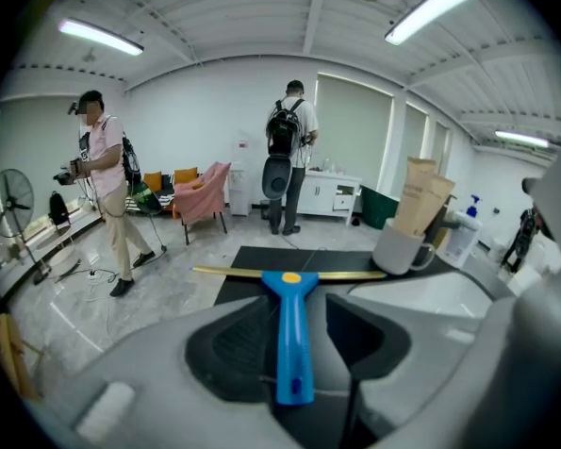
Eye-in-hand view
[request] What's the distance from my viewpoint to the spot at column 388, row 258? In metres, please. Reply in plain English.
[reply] Close to 0.23 m.
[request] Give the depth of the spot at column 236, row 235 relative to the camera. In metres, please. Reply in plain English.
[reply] 1.84 m.
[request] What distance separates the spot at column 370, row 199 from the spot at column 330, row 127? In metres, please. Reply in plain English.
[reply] About 1.46 m.
